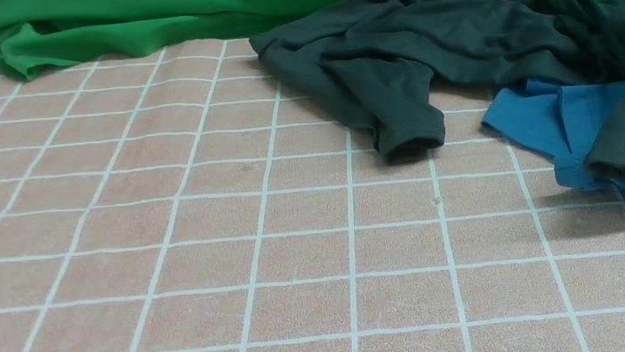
| pixel (549, 162) range from camera | 441 mm |
| greater camera distance (pixel (144, 329), pixel (29, 80)) | Pixel (29, 80) |
| pixel (114, 302) z distance from camera | 385 mm |
